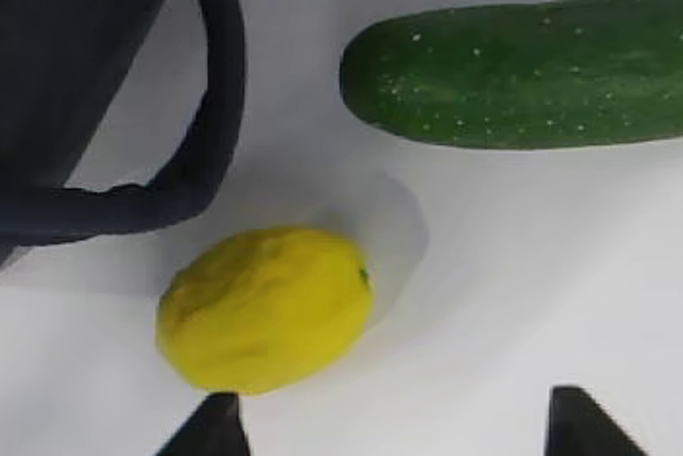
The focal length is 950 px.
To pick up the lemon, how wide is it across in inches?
2.5 inches.
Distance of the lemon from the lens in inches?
10.8 inches.
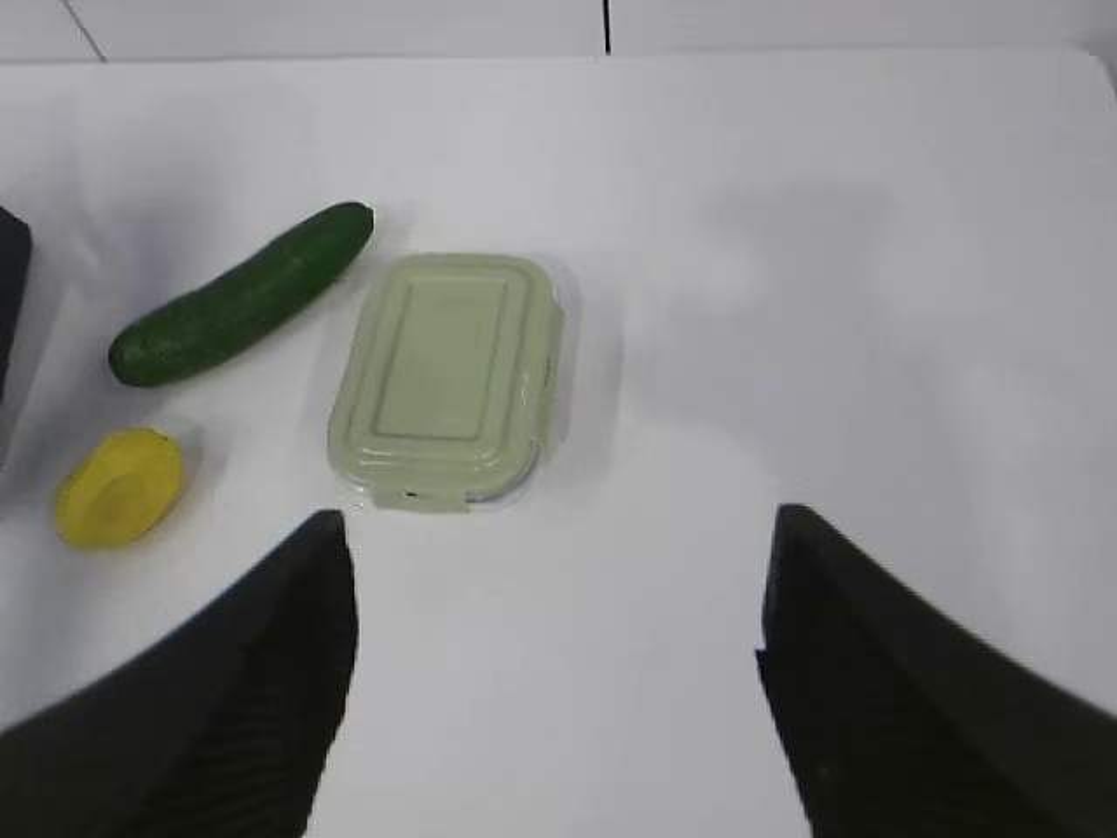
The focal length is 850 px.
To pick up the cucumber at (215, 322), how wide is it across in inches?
1.6 inches.
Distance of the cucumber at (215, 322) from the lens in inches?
19.1 inches.
